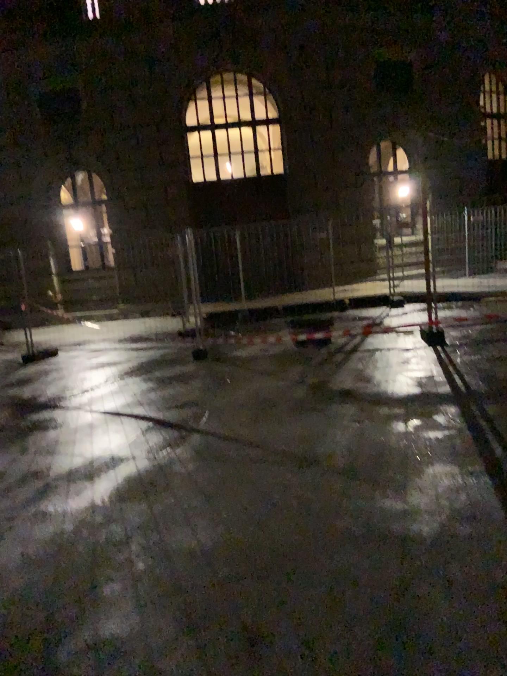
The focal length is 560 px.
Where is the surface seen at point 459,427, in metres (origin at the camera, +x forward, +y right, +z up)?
(4.44, 1.63, -0.77)

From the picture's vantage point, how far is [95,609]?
242cm

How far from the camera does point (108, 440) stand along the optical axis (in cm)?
483

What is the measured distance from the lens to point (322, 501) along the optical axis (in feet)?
10.9

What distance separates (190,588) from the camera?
2510 mm

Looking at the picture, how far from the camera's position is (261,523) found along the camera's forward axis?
3100mm

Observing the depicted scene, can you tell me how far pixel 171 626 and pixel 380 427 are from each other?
2786 mm

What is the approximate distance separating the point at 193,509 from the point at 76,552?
27.3 inches

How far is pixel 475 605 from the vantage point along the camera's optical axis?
7.31 feet

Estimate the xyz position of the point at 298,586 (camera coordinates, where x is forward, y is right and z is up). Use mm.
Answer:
(2457, 201, -1116)

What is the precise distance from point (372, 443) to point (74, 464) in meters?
2.29

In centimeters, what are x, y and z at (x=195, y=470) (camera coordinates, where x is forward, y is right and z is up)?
(399, -40, -99)

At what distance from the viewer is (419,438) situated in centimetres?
430

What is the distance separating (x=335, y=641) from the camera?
6.81ft

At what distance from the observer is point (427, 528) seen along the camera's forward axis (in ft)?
9.39

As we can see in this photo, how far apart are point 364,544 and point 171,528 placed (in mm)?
1067
